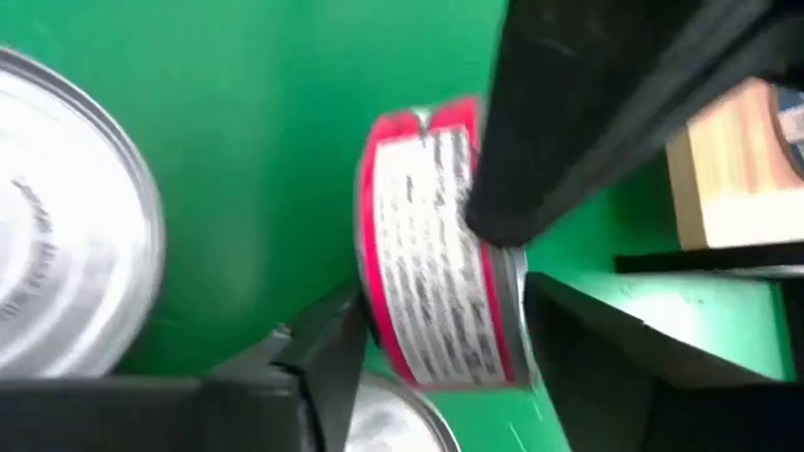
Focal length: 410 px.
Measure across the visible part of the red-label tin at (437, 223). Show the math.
Physical size: about 7.1 cm
Endpoints: (424, 108), (457, 389)
Size in the image = sqrt((457 - 424)^2 + (389 - 108)^2) = 283 px
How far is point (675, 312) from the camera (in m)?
0.24
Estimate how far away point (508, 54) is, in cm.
7.3
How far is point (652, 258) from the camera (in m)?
0.21
